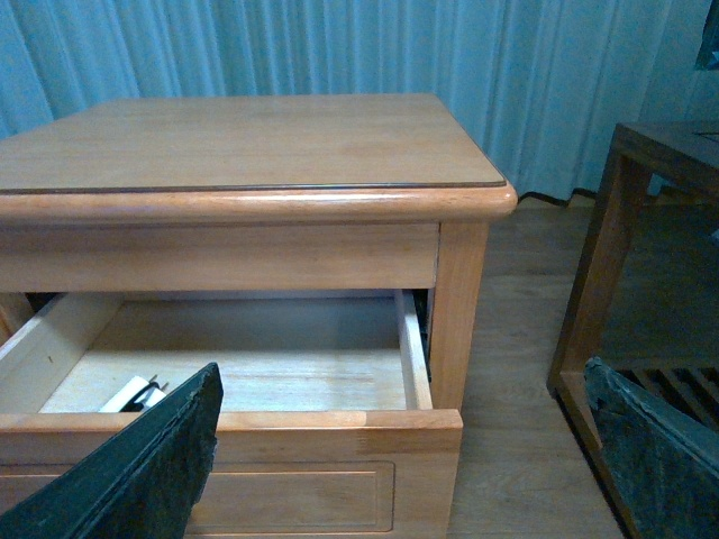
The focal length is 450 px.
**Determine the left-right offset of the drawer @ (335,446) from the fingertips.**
From here, 22 millimeters to the left.

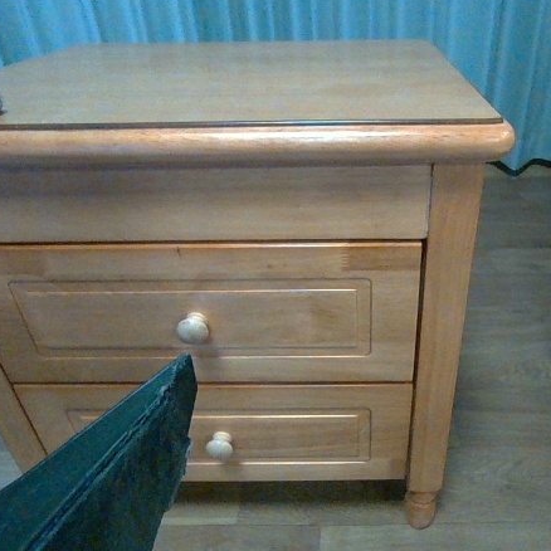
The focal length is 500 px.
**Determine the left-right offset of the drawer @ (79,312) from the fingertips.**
From here, 241 millimeters to the left.

